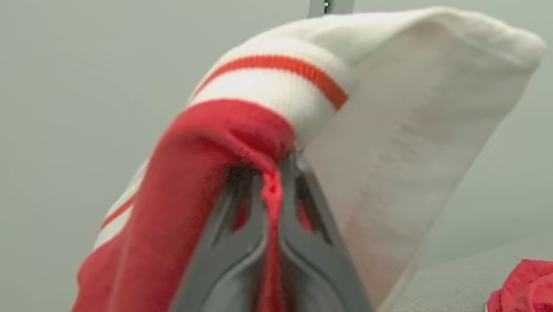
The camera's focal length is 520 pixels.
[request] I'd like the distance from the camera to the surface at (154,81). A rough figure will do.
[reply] 0.64 m.
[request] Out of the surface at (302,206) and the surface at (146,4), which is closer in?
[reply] The surface at (302,206).
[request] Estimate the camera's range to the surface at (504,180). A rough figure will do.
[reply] 1.20 m.
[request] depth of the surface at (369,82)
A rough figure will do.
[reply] 0.10 m.
